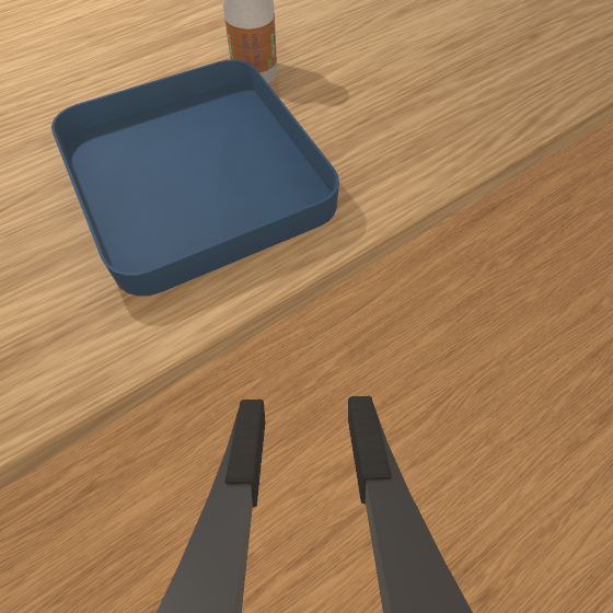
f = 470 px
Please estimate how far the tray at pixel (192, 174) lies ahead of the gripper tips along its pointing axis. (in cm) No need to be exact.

Around 35cm to go.

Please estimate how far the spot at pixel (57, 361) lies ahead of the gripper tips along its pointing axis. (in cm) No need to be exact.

Around 20cm to go.

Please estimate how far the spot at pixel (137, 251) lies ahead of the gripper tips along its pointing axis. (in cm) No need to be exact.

Around 28cm to go.

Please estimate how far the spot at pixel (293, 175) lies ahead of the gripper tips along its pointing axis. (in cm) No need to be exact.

Around 35cm to go.

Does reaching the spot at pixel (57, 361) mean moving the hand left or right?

Left for the spot at pixel (57, 361).

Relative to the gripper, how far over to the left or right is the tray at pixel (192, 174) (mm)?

From here, 100mm to the left.

